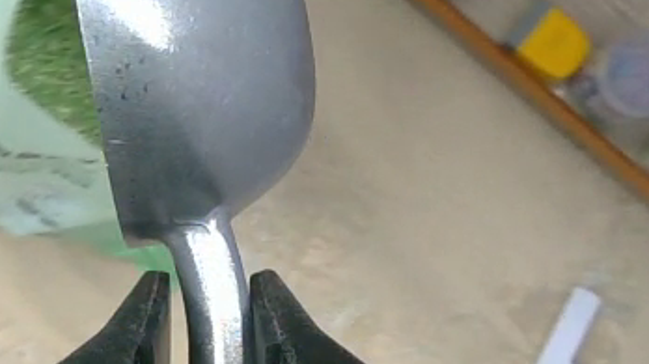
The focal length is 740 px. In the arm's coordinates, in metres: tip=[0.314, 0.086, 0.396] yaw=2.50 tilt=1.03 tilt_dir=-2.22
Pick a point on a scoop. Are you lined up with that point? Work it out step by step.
Scoop: at (191, 4)
Spot straight below the gripper: (211, 283)
Offset right in the picture ≈ -0.003 m
Offset up in the picture ≈ 0.041 m
Picture right, in the arm's axes = (cos(yaw), sin(yaw)) = (cos(2.50), sin(2.50)) = (-0.801, 0.598)
Picture up, in the arm's axes = (-sin(yaw), cos(yaw)) = (-0.598, -0.801)
Move = offset right × picture right + offset up × picture up = -0.003 × (-0.801, 0.598) + 0.041 × (-0.598, -0.801) = (-0.022, -0.035) m
New position = tip + move = (0.314, 0.086) + (-0.022, -0.035) = (0.292, 0.051) m
Length of the move = √((-0.022)² + (-0.035)²) = 0.041 m
Lined up (within 0.02 m)? 0.041 ≥ 0.02, so no
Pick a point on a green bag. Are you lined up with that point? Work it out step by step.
Green bag: at (0, 75)
Spot straight below the gripper: (211, 283)
Offset right in the picture ≈ -0.086 m
Offset up in the picture ≈ 0.089 m
Picture right, in the arm's axes = (cos(yaw), sin(yaw)) = (cos(2.50), sin(2.50)) = (-0.801, 0.598)
Picture up, in the arm's axes = (-sin(yaw), cos(yaw)) = (-0.598, -0.801)
Move = offset right × picture right + offset up × picture up = -0.086 × (-0.801, 0.598) + 0.089 × (-0.598, -0.801) = (0.016, -0.123) m
New position = tip + move = (0.314, 0.086) + (0.016, -0.123) = (0.330, -0.037) m
Length of the move = √(0.016² + (-0.123)²) = 0.124 m
Lined up (within 0.02 m)? 0.124 ≥ 0.02, so no
